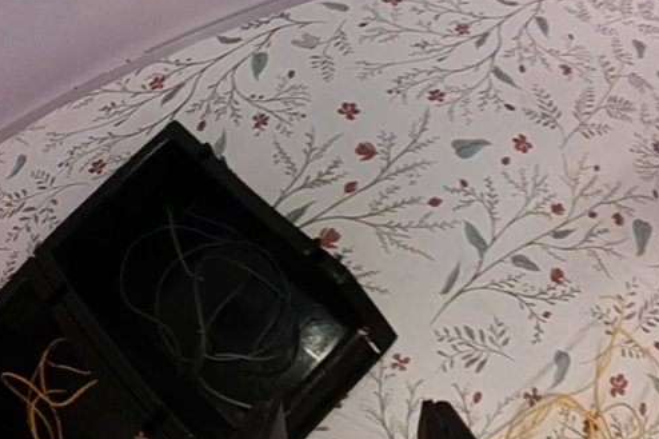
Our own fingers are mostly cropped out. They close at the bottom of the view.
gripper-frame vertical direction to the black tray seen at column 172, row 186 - down
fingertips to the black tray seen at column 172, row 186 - 8.9 inches
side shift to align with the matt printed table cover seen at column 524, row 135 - 5.5 inches to the right
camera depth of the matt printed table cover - 13.8 inches
